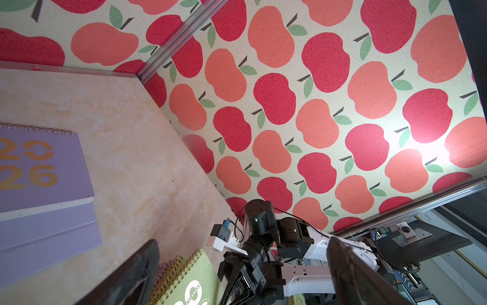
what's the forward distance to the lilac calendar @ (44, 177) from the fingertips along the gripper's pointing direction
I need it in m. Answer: 0.167 m in the pointing direction.
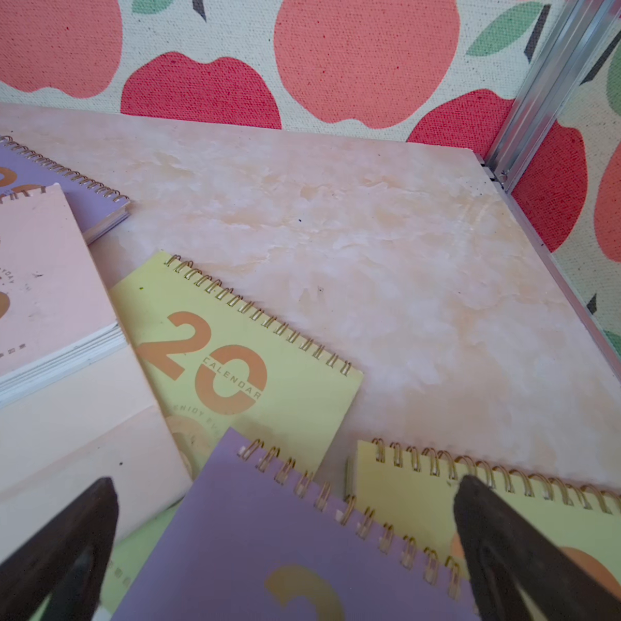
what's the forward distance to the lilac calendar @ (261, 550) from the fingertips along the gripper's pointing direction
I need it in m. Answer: 0.013 m in the pointing direction.
